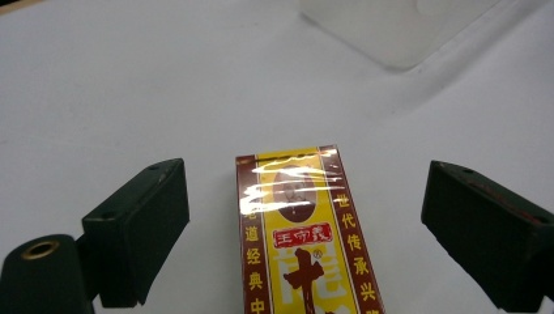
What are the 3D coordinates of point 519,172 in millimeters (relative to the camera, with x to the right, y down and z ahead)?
(155, 9, 180)

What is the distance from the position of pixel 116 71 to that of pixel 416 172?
0.249 m

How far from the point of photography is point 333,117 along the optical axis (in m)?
0.208

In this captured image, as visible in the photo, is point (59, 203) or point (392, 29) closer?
point (59, 203)

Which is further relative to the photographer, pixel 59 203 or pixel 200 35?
pixel 200 35

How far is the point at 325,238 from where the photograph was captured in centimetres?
13.5

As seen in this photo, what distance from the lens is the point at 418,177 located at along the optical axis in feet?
0.590

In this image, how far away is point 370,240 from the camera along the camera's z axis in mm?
159

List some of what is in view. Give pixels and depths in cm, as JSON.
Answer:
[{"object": "small flat box", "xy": [303, 236], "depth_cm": 13.6}]

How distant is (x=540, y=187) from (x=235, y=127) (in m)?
0.199

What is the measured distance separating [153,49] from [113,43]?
4.1cm

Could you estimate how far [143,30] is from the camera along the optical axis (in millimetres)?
272

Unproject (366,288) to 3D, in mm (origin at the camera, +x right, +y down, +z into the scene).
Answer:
(38, 56, 121)

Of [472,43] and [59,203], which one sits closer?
[59,203]

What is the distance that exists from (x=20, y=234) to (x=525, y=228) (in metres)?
0.232

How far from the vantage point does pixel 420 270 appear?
5.89 inches

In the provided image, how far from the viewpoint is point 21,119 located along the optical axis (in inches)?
8.43

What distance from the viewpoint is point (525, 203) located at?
0.069 m
